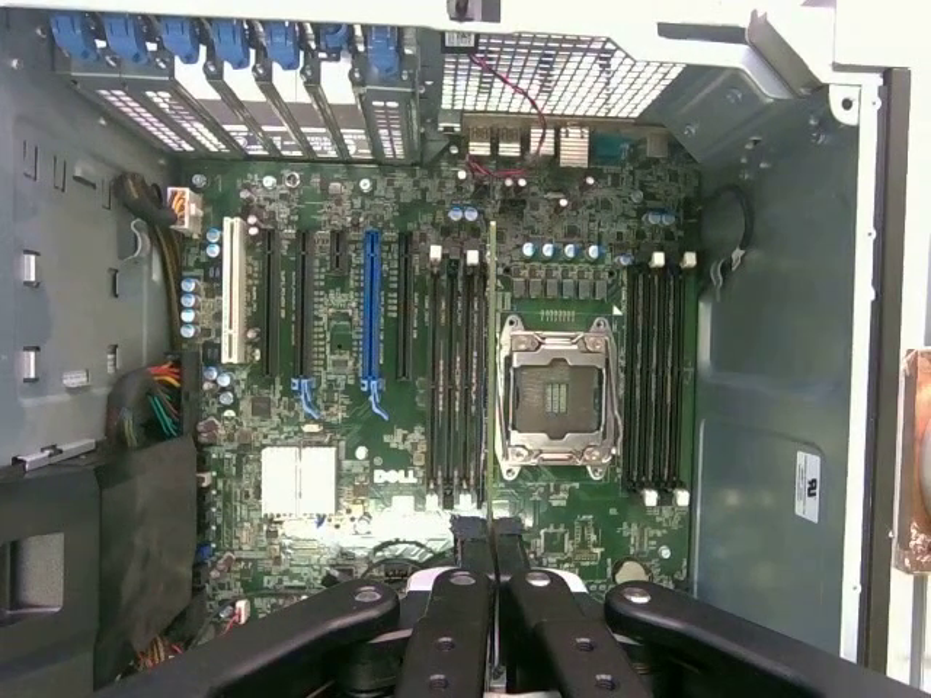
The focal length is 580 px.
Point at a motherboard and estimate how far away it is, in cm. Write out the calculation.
Position in the image: (326, 480)
Edges: (204, 371), (693, 368)
Size in pixels = √((693 - 204)² + (371 - 368)²) = 489 px
Real size ≈ 30.3 cm
Depth = focal length × real size / size in pixels = 580 × 30.3 / 489 = 35.9 cm
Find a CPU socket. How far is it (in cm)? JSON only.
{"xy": [562, 393], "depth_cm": 35.9}
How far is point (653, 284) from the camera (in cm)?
36.1
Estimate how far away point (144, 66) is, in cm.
23.7
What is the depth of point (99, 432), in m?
0.27
